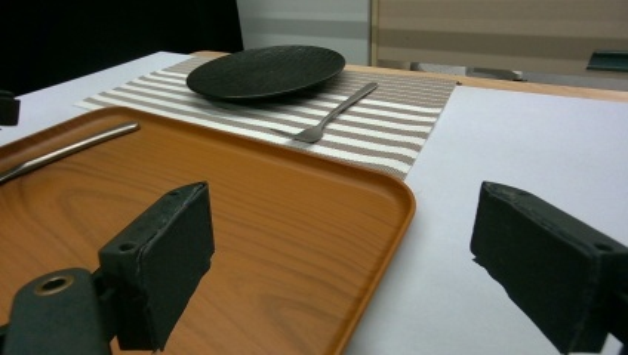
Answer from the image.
3D dist the surface at [511, 230] to the surface at [511, 311]	96 mm
range to the surface at [591, 271]	63 mm
straight-line distance the surface at [511, 62] to the surface at [245, 136]	1320 mm
camera range to the surface at [245, 136]	292 mm
